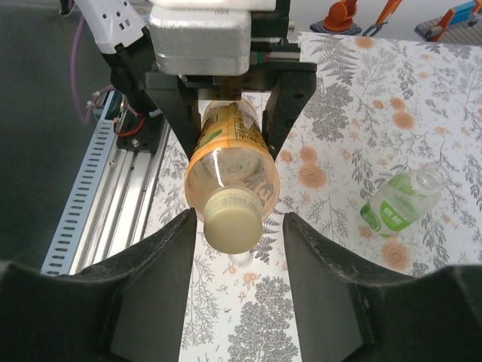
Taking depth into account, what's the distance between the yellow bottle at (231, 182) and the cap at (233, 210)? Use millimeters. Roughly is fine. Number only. 28
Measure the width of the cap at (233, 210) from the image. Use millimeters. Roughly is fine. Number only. 29
